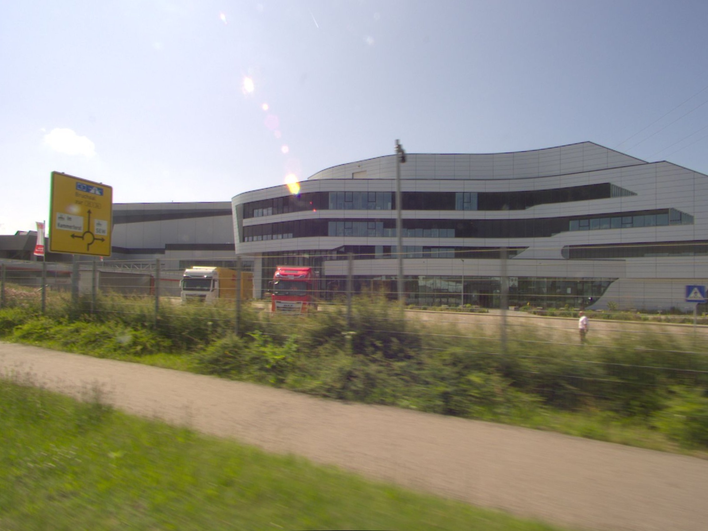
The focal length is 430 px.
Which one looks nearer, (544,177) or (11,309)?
(11,309)

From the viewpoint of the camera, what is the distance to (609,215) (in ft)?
197

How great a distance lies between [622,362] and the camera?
5.46 meters

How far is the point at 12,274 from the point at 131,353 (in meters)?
7.86

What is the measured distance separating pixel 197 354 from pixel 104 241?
8655 millimetres

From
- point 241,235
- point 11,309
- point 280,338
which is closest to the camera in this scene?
point 280,338

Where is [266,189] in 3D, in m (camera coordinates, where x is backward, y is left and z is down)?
(-74.28, 14.98, -12.51)

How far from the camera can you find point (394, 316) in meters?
7.13

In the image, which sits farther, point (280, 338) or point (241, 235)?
point (241, 235)

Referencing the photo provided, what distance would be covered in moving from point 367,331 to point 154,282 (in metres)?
5.51

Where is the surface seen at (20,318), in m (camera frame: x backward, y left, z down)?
(-11.77, 9.24, 1.41)

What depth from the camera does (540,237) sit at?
6484 cm

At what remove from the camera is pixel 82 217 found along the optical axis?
13.4 metres

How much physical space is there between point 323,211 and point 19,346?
59.0m

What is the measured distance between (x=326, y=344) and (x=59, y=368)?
4604 millimetres

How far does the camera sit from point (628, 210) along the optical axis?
5877cm

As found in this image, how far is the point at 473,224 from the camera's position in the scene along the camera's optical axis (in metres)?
67.0

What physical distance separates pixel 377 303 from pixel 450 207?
62.2 metres

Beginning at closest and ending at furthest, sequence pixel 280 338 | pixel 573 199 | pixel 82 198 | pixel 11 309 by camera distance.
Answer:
pixel 280 338, pixel 11 309, pixel 82 198, pixel 573 199

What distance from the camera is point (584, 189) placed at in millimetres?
62183

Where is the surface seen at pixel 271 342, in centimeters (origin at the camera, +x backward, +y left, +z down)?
(-797, 152, 137)

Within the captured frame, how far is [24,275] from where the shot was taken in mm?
12817
